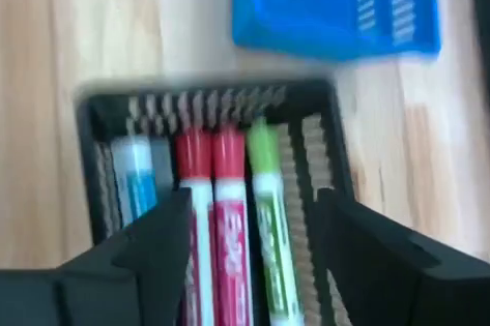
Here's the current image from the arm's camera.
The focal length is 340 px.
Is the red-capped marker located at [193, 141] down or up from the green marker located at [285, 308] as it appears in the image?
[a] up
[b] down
[a]
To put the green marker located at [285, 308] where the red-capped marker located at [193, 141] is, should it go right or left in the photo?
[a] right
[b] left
[b]
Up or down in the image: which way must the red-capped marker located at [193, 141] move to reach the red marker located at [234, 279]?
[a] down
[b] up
[a]
